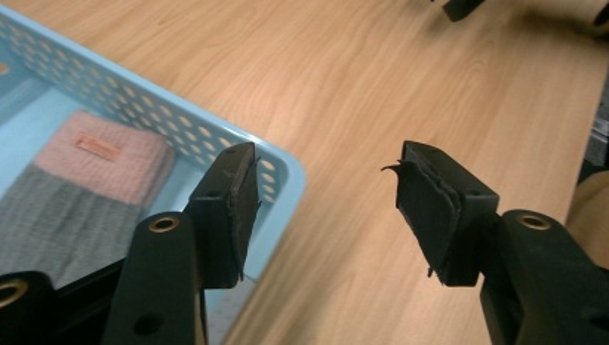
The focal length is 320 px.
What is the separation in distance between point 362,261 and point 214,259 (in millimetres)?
171

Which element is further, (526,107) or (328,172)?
(526,107)

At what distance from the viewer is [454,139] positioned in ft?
0.940

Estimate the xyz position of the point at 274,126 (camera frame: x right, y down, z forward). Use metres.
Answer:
(-0.026, -0.040, 0.281)

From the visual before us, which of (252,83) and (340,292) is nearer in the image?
(340,292)

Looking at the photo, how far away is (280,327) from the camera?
0.684ft

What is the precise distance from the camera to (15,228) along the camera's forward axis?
0.207m

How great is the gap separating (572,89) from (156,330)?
1.375ft

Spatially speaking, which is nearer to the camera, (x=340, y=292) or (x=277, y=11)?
(x=340, y=292)

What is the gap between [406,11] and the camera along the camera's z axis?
14.46 inches

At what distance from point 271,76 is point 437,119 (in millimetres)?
161

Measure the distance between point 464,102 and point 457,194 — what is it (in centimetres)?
27.1

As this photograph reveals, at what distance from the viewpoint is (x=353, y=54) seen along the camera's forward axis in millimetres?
329

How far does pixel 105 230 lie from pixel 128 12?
24.8 cm

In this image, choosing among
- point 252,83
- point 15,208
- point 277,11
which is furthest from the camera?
point 277,11

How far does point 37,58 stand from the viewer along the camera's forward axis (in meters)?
0.255

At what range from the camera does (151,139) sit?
231mm

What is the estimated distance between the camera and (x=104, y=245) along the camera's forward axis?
0.210 m

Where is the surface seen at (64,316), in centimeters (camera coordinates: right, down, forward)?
(-4.7, 2.8, 6.2)

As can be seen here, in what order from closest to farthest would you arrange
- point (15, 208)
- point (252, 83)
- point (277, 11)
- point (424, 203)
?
point (424, 203)
point (15, 208)
point (252, 83)
point (277, 11)

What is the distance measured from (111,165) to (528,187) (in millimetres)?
328

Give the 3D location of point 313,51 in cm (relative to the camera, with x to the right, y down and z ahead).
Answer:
(0.9, -12.4, 32.7)

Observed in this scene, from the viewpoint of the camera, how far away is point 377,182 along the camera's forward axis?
0.859 ft
